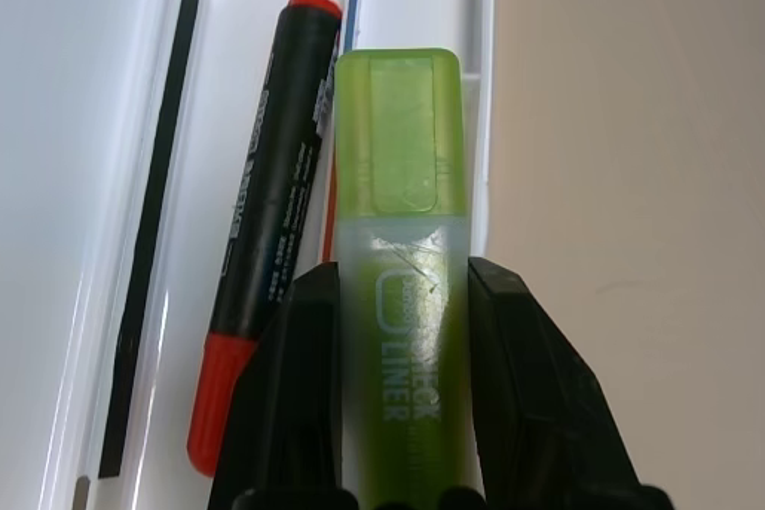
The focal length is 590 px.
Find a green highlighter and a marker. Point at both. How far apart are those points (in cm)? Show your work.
Green highlighter: pixel (403, 271), depth ≈ 10.4 cm
Marker: pixel (262, 228), depth ≈ 14.4 cm
Gap across the image ≈ 3.3 cm
Depth gap = 14.4 - 10.4 = 4.0 cm
Distance = √(gap across the image² + depth gap²) = √(3.3² + 4.0²) = 5.2 cm
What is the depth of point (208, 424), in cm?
13.5
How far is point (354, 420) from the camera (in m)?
0.103
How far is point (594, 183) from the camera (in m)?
0.153
